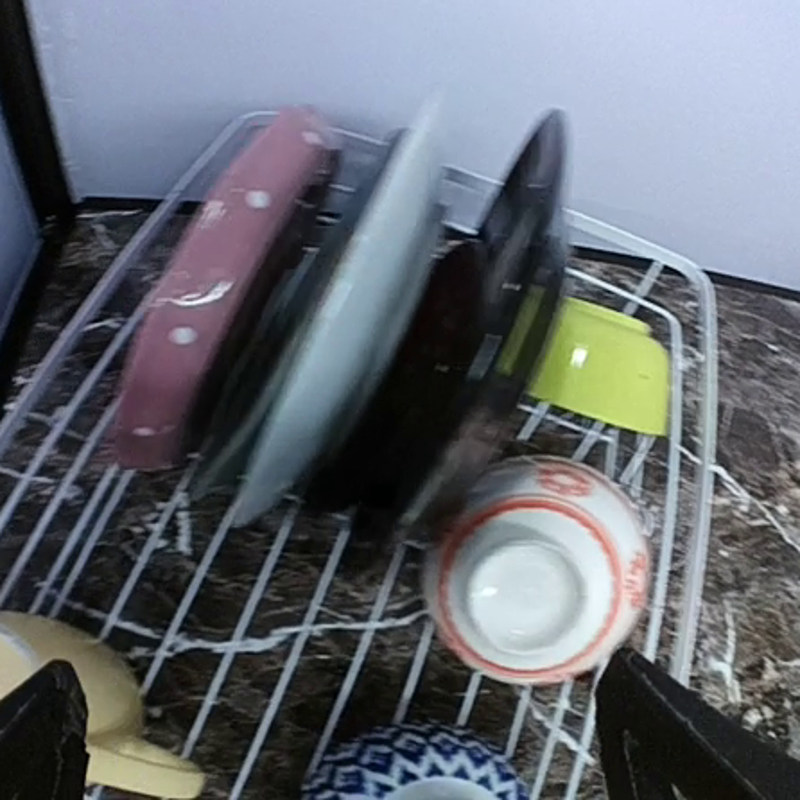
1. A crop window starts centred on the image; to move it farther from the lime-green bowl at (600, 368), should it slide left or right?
Left
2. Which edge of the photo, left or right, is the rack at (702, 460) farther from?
Left
